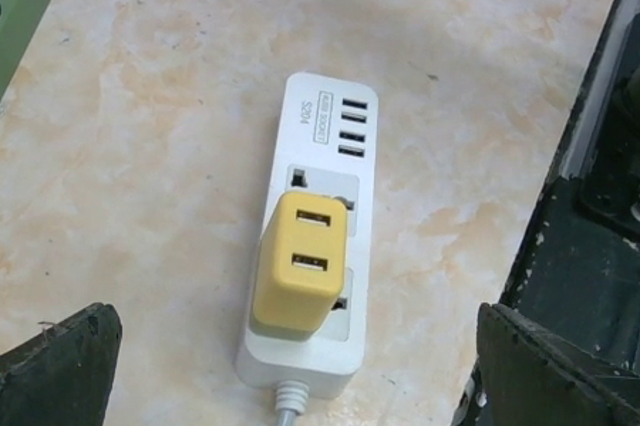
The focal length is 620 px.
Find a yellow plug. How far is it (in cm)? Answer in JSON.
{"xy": [300, 264], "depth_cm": 20.9}
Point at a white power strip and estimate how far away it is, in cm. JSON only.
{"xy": [324, 151], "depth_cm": 29.3}
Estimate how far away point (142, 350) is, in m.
0.26
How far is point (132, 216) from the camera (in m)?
0.29
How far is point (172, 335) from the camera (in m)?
0.27
